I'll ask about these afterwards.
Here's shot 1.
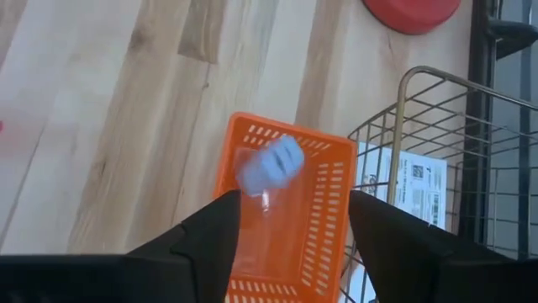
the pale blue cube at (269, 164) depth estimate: 22 cm
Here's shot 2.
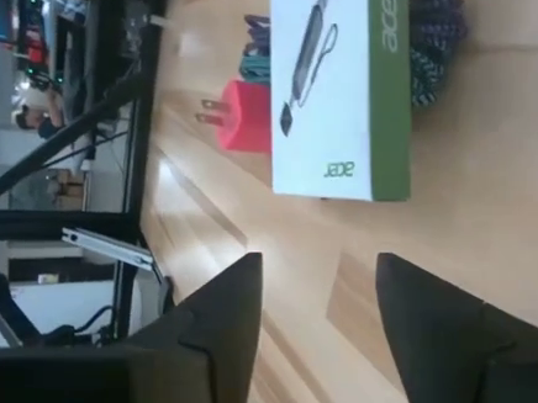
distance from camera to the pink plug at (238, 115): 22 cm
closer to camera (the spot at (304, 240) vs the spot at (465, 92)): The spot at (465, 92)
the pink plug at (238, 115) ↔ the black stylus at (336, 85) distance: 9 cm
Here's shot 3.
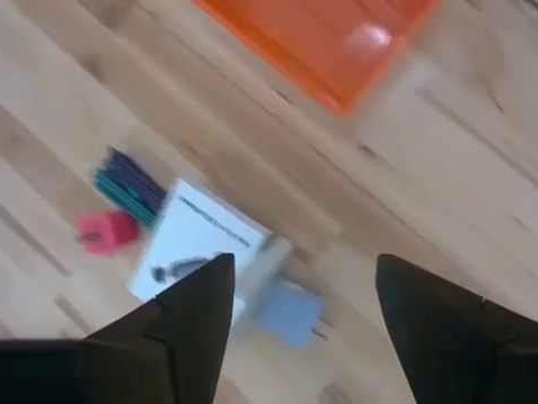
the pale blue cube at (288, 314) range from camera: 29 cm
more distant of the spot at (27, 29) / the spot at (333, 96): The spot at (27, 29)
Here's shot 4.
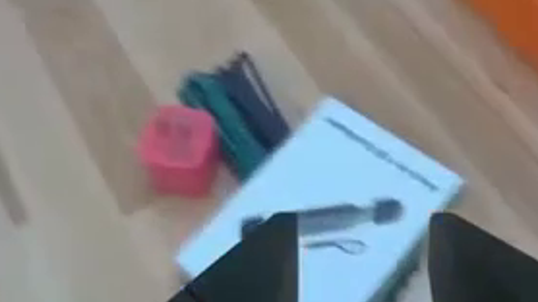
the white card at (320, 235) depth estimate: 29 cm
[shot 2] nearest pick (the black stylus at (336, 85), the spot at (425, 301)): The spot at (425, 301)
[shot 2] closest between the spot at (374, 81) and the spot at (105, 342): The spot at (374, 81)
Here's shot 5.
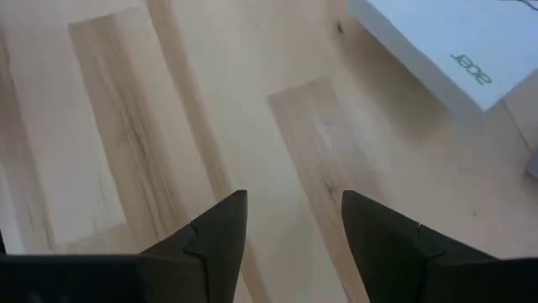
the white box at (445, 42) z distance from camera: 12 cm
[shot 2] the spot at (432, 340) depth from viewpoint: 7 cm
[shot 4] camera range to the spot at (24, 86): 38 cm
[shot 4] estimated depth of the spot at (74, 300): 32 cm
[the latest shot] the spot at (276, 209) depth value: 14 cm
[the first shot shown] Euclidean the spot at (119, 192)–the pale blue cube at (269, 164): 13 cm
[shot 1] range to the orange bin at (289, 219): 27 cm
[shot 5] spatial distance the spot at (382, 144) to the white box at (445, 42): 6 cm
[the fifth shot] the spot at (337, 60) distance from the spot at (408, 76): 4 cm
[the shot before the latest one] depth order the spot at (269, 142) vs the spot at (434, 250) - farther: The spot at (269, 142)
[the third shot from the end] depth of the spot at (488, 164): 25 cm
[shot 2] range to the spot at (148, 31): 55 cm
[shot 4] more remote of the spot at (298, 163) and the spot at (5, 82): The spot at (5, 82)
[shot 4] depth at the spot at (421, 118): 36 cm
